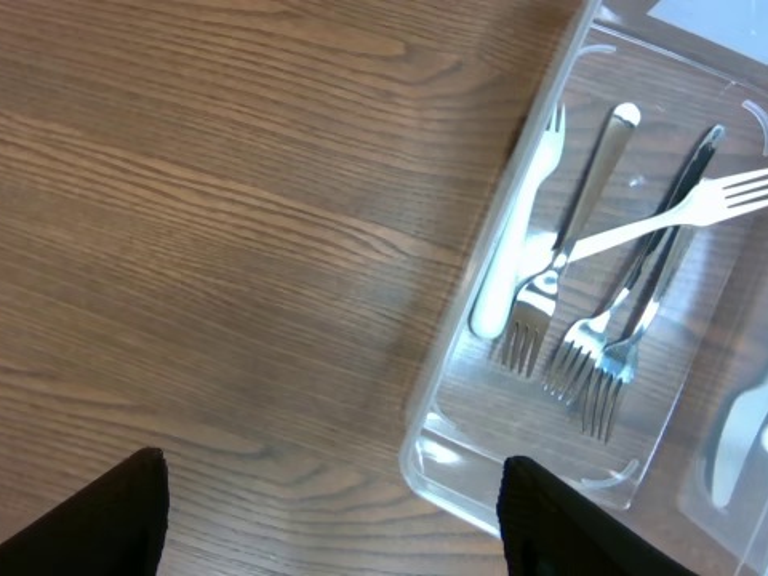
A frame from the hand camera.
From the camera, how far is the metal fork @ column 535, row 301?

~34.1 centimetres

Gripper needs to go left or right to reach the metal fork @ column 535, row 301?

right

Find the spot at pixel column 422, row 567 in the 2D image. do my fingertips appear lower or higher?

higher

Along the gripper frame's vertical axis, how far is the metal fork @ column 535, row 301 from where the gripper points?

8.5 centimetres down

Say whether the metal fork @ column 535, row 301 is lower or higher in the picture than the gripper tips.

higher

